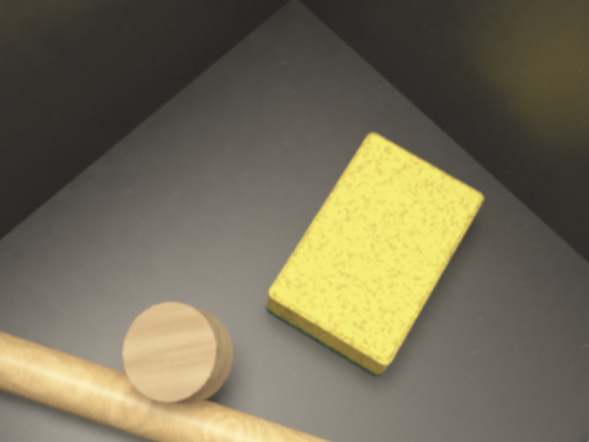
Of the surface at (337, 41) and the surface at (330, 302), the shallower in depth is the surface at (330, 302).
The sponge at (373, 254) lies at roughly 476mm from the camera.
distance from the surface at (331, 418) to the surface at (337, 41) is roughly 201mm
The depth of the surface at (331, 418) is 478mm.
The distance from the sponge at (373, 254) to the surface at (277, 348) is 64mm.
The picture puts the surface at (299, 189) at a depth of 517mm.
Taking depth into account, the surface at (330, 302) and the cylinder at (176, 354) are 78mm apart.
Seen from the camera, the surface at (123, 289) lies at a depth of 492mm.
